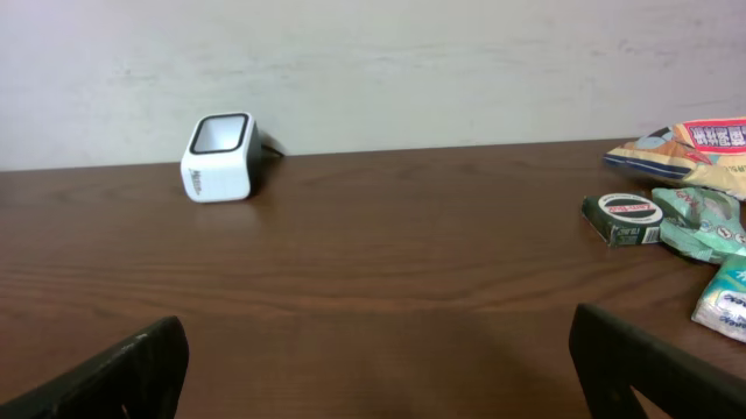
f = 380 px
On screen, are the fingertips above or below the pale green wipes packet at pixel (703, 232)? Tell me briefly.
In the image, the fingertips are below the pale green wipes packet at pixel (703, 232).
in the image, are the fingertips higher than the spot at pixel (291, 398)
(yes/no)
Yes.
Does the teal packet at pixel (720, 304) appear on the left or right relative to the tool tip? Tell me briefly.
right
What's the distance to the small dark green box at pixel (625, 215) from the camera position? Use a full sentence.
The camera is 0.374 m from the small dark green box at pixel (625, 215).
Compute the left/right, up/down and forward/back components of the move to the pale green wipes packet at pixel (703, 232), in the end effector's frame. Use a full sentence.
Move the gripper 0.299 m to the right, 0.089 m down and 0.228 m forward.
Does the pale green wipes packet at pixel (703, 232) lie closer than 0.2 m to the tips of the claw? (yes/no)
no
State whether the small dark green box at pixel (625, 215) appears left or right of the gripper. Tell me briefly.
Right.
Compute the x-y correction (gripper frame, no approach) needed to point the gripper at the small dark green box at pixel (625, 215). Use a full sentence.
Move the gripper 0.253 m to the right and 0.092 m down.
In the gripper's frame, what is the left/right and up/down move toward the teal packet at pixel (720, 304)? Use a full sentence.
It's 0.258 m to the right and 0.109 m down in the gripper's frame.
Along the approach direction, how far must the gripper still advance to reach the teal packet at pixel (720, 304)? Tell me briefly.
Close to 0.153 m.
